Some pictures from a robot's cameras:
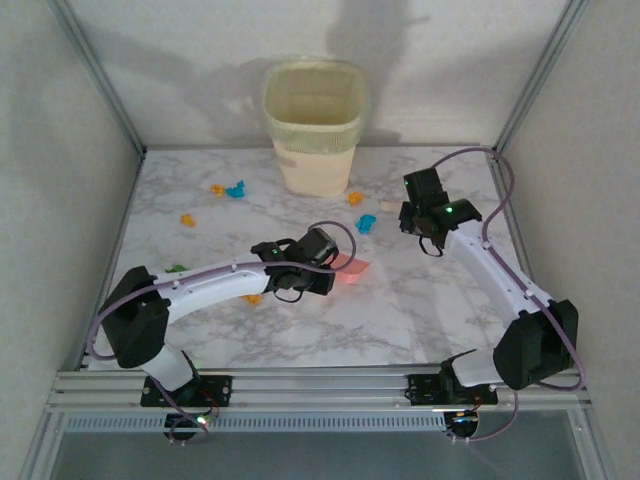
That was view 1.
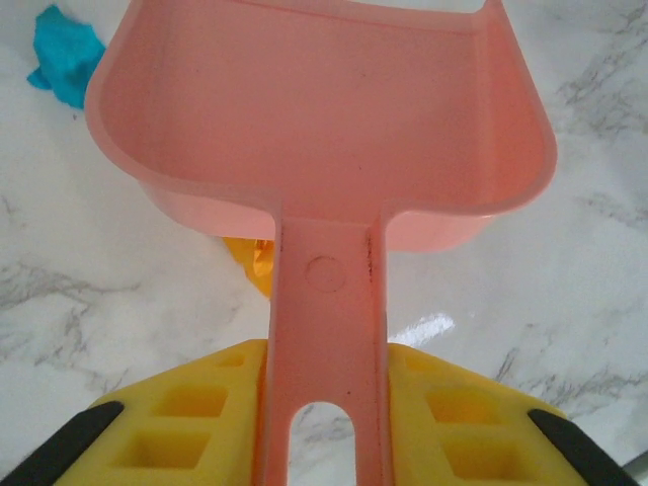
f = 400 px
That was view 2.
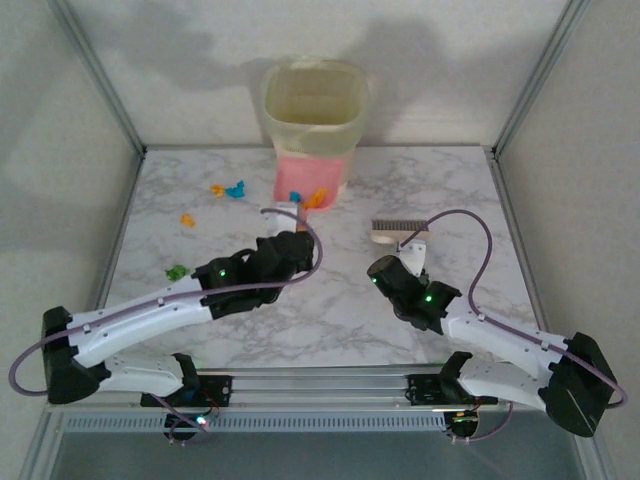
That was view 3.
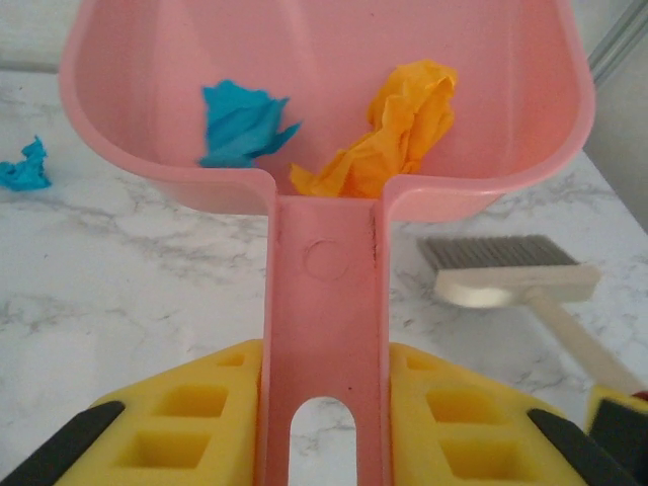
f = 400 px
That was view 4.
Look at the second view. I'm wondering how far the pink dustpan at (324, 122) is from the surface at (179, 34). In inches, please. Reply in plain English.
roughly 2.6 inches
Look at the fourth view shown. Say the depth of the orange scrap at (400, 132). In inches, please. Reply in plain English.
It's roughly 4.6 inches from the lens.
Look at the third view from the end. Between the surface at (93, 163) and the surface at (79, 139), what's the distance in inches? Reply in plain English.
Straight line: 0.4 inches.
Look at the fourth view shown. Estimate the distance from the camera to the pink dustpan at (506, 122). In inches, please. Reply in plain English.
I'd say 5.0 inches.
